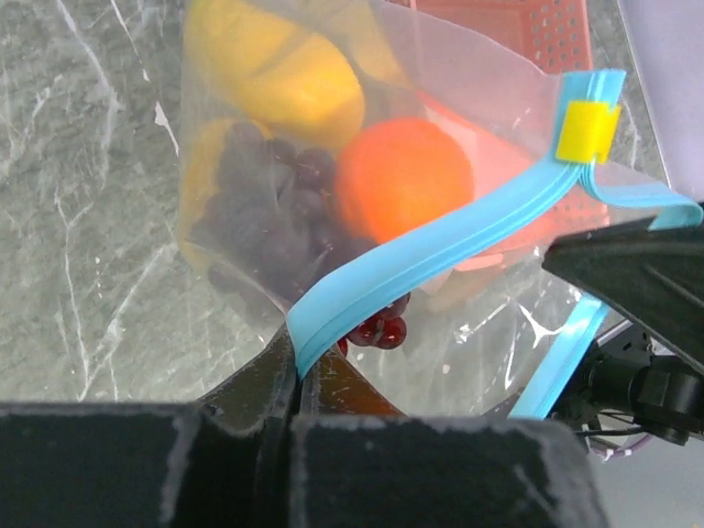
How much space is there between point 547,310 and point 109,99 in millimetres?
526

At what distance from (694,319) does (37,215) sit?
43.5 centimetres

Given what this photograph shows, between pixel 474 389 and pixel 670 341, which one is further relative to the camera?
pixel 474 389

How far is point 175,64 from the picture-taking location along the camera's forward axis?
1.365ft

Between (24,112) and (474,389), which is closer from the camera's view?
(24,112)

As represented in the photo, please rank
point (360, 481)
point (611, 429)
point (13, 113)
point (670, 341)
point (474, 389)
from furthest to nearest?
point (611, 429)
point (474, 389)
point (13, 113)
point (670, 341)
point (360, 481)

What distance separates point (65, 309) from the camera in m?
0.382

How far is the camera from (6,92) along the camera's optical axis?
0.364m

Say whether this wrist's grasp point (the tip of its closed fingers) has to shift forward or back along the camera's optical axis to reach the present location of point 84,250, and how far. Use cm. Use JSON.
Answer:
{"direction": "forward", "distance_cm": 23.9}

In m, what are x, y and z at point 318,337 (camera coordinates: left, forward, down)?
(0.008, 0.112, 0.017)

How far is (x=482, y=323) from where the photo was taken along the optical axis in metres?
0.553

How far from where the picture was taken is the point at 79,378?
386 mm

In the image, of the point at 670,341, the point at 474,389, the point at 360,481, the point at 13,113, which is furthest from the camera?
the point at 474,389

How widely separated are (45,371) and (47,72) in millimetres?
246

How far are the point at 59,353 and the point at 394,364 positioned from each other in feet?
1.035

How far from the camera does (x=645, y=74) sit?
26.59 inches

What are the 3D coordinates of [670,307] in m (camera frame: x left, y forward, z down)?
(-0.124, 0.190, 0.017)

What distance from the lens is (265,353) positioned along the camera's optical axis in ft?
0.346

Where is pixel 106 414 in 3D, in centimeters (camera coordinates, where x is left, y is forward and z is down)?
(1.8, 3.3, 1.1)

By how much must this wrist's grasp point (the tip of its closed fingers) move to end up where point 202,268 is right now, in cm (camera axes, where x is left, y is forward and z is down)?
(12.3, 27.8, -1.4)

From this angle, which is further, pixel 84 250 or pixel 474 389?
pixel 474 389

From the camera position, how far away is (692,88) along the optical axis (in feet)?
2.148

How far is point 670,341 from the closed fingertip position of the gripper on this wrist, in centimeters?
14.5

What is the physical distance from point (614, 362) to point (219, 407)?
2.008 feet

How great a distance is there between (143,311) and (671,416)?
527mm

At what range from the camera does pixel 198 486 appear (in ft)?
0.120

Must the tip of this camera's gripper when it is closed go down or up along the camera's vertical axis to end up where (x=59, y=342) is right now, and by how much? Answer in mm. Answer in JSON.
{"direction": "down", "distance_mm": 47}
